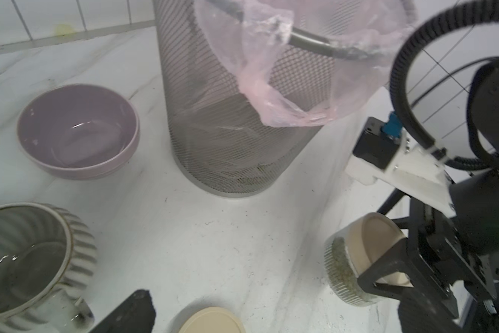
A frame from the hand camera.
[request] Is the purple bowl at pixel x=77, y=126 less than 540 millimetres away from the gripper tips or not?
[reply] Yes
